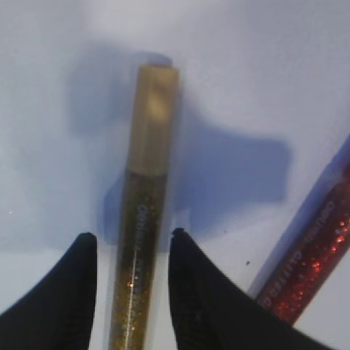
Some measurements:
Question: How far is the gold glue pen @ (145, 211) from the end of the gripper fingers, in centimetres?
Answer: 1.7

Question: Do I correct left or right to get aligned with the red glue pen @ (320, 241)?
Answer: right

